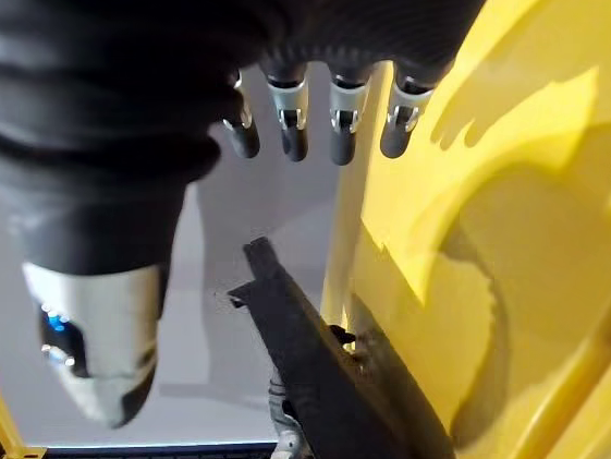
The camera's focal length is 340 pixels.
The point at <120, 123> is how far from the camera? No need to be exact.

Approx. 5 cm

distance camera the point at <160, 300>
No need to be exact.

Approx. 7 cm

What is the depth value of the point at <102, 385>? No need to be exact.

Approx. 7 cm

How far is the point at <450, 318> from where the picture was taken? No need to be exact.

Approx. 19 cm

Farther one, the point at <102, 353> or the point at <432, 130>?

The point at <432, 130>

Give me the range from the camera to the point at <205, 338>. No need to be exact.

Approx. 67 cm

